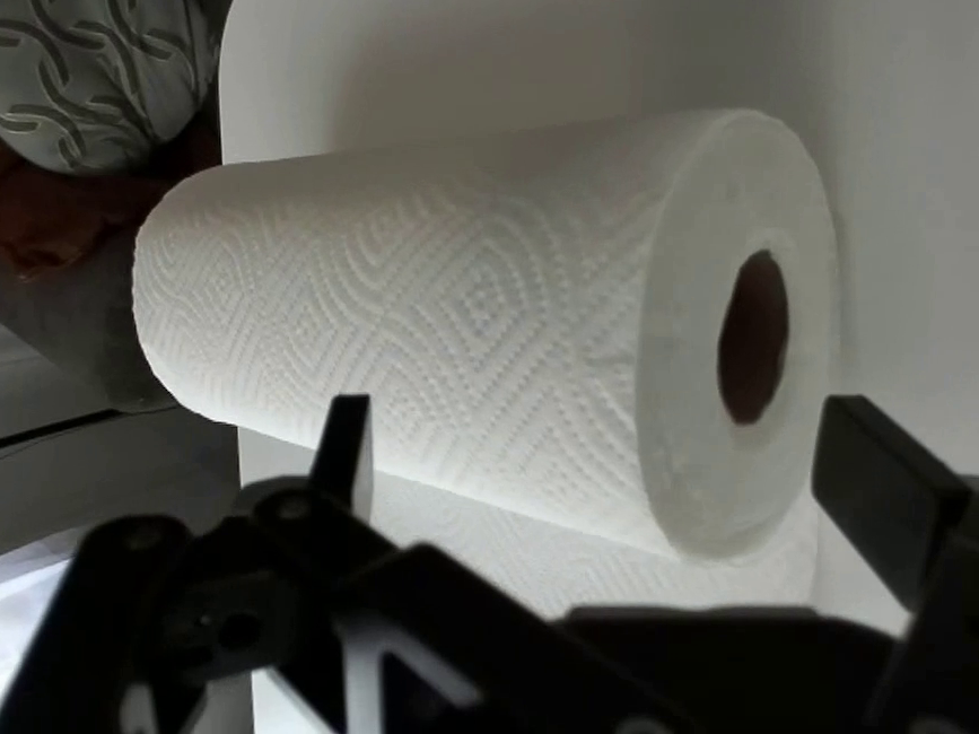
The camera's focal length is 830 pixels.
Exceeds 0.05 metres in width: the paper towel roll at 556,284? Yes.
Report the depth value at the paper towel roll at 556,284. 0.205 metres.
